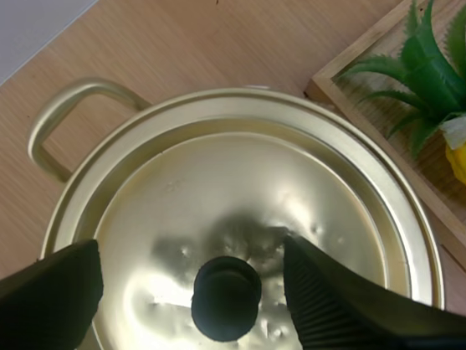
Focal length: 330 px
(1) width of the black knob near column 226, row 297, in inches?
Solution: 0.9
